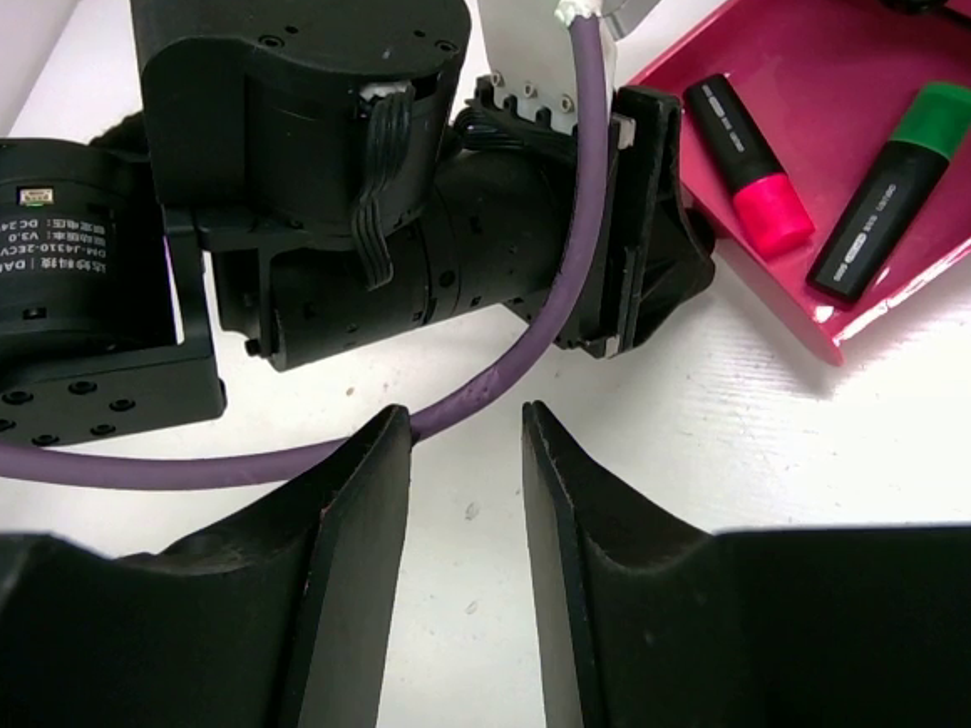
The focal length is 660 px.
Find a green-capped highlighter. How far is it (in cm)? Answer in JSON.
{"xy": [914, 158], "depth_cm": 28.5}
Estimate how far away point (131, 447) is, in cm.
45.3
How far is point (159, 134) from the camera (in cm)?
13.6
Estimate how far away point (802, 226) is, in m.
0.301
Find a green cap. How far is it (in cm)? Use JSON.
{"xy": [945, 109], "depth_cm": 28.6}
